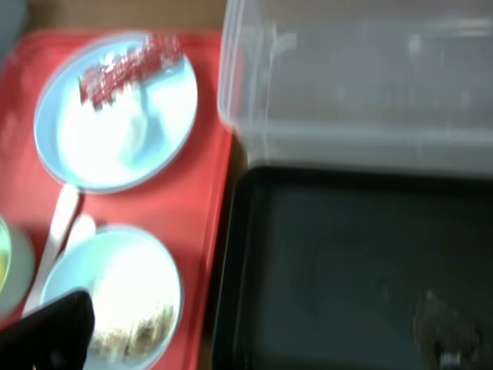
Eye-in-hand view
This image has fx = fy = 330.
To grab the plate at (169,93), do I steer left or right? Tell me briefly. Going by the photo, left.
Looking at the image, how far left or right of the fingertips is the red foil wrapper at (128,67)? In metres, please. Tell me briefly. About 0.135 meters to the left, I think.
What forward advance puts the fingertips level with the plate at (169,93)? In metres, please. Tell me briefly. Something like 0.301 meters.
